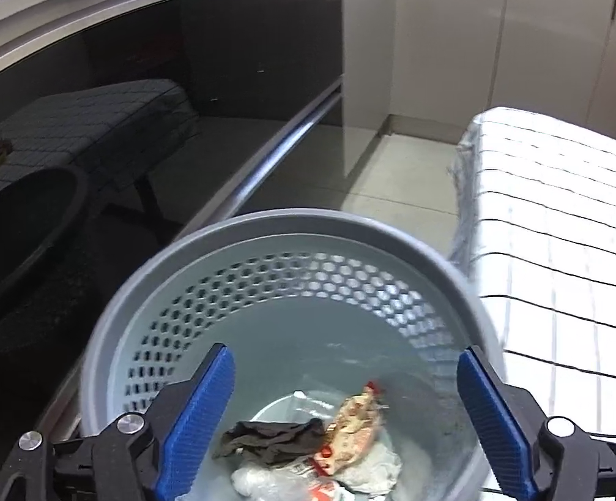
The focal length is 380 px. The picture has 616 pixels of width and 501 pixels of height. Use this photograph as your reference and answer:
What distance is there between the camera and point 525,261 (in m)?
0.275

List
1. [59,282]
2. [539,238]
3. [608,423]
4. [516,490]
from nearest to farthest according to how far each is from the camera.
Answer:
[516,490] < [608,423] < [59,282] < [539,238]

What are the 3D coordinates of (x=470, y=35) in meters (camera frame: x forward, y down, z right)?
(0.979, -0.696, 0.503)

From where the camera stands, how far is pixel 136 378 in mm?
250

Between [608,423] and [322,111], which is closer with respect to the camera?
[608,423]

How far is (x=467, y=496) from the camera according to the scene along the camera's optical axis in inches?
5.56

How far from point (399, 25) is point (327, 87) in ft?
1.980

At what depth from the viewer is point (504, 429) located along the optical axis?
0.074 meters

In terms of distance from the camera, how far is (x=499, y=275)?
0.868 ft

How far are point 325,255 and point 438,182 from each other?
2.997 ft

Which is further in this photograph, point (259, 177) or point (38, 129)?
point (259, 177)

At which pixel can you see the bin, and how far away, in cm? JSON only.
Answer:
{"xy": [284, 394], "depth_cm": 41.7}

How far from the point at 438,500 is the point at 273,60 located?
1.780ft

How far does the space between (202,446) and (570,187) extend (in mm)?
441

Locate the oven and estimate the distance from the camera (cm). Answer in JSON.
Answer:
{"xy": [101, 87], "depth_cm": 25.9}

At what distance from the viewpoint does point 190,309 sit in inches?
12.13

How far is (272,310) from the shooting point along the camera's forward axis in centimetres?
35.5

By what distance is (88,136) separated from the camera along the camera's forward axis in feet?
0.868

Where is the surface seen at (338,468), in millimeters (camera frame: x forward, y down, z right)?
(339, 224, 27)
